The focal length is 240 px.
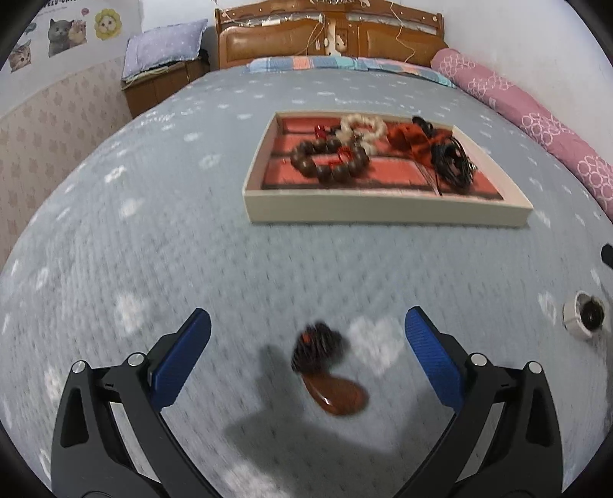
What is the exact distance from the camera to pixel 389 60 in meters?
1.17

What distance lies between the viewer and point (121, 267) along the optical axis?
176mm

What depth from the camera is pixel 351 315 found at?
156mm

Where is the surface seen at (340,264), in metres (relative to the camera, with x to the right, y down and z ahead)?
(0.026, 0.016, 0.185)

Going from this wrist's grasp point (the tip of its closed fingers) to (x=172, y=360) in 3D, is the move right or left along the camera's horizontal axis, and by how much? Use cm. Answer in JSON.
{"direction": "left", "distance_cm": 4.8}

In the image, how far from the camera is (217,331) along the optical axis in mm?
146

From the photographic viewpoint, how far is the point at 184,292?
16.5 cm

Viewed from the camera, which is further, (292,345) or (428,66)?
(428,66)

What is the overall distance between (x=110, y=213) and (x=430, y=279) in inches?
14.58

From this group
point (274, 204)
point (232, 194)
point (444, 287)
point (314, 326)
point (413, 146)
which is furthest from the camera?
point (413, 146)

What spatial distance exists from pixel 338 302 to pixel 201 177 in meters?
0.23

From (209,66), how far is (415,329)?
80.72 inches

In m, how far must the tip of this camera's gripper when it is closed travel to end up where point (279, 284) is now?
0.05

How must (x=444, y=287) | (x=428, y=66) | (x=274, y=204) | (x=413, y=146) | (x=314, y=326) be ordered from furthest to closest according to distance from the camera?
(x=428, y=66)
(x=413, y=146)
(x=274, y=204)
(x=444, y=287)
(x=314, y=326)

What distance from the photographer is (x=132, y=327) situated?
13.9 cm

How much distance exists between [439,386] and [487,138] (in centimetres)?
62.8

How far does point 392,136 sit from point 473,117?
1.912ft

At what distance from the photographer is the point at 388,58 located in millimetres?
1255

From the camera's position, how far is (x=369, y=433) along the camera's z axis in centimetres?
10.2

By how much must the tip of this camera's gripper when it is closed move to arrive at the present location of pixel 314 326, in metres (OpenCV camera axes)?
(0.005, 0.017, 0.011)

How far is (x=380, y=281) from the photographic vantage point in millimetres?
173

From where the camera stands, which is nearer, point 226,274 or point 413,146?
point 226,274

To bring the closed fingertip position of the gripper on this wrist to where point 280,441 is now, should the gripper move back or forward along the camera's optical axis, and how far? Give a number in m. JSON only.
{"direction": "back", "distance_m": 0.031}

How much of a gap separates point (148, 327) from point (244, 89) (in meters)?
0.83

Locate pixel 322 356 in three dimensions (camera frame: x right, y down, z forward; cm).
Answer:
(0.9, 6.4, 12.5)

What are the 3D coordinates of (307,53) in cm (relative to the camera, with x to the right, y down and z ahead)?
(0.8, -134.3, 127.0)
